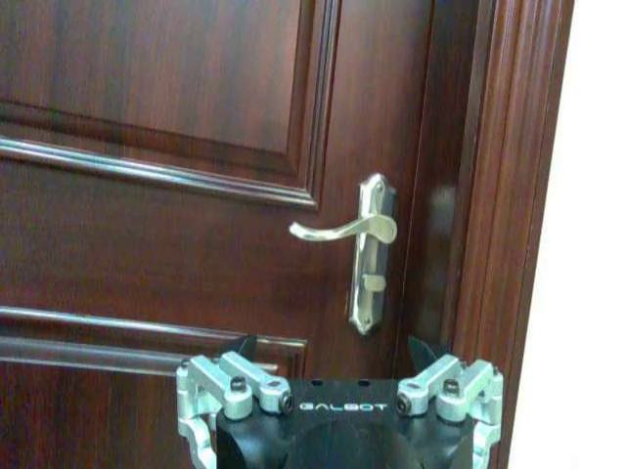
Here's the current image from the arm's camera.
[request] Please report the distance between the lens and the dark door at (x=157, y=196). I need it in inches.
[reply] Roughly 14.3 inches.
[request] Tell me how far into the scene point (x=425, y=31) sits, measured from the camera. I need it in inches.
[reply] Roughly 15.2 inches.
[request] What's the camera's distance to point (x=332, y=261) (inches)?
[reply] Roughly 15.4 inches.
